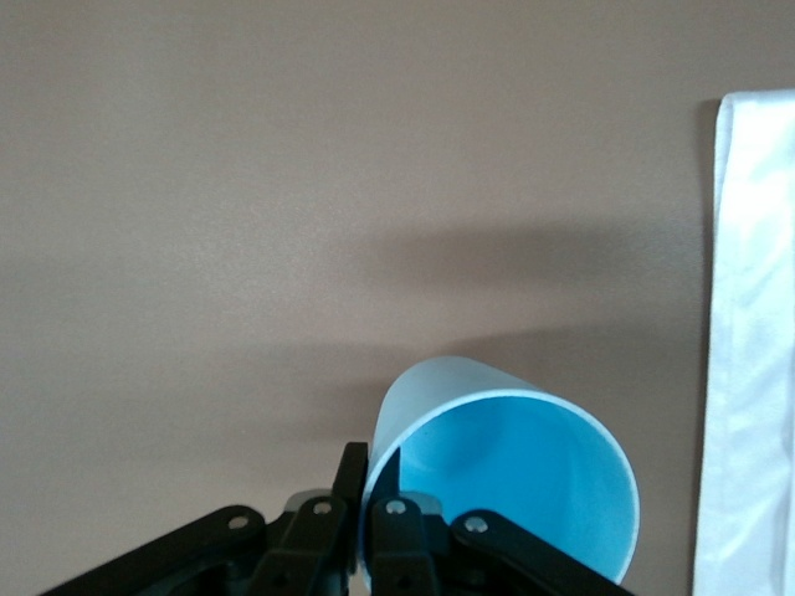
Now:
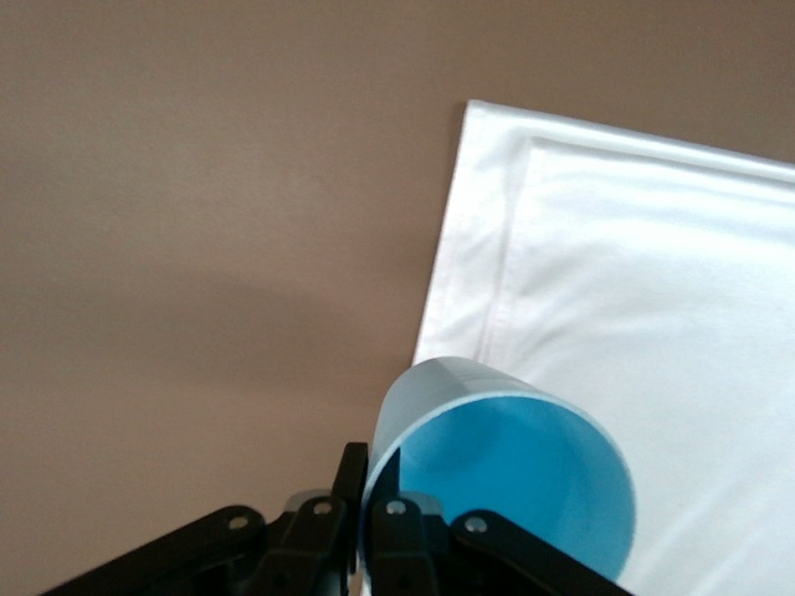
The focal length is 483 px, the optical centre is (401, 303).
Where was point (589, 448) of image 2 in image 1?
moved
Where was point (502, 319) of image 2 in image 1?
out of view
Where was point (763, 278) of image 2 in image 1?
out of view
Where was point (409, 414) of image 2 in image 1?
moved
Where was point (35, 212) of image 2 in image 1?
[202, 353]
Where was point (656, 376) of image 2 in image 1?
out of view
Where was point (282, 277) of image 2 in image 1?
[514, 370]
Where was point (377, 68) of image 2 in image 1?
[589, 86]
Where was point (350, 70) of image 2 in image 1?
[557, 95]
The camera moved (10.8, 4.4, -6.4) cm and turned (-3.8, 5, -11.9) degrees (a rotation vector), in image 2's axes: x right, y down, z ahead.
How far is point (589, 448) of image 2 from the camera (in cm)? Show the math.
Same point in image 1: it moved, so can't triangulate
Depth ≈ 15.5 cm
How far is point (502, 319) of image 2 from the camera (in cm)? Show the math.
Same point in image 1: out of view, so can't triangulate
Depth ≈ 32.1 cm
